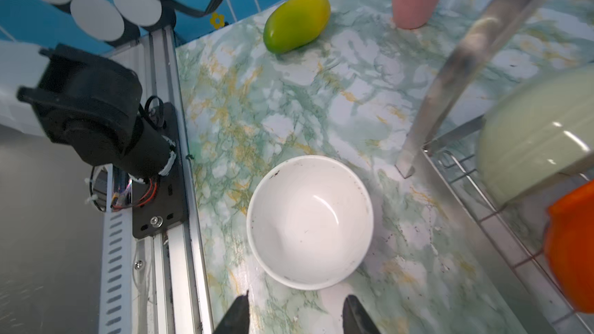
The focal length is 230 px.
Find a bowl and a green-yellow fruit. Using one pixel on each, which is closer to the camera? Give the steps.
Bowl: pixel (309, 216), depth ≈ 25.8 cm
Green-yellow fruit: pixel (295, 23), depth ≈ 35.8 cm
Depths: 25.8 < 35.8
Closer: bowl
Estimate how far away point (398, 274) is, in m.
0.23
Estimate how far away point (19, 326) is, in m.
0.27
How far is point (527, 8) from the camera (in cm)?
12.1
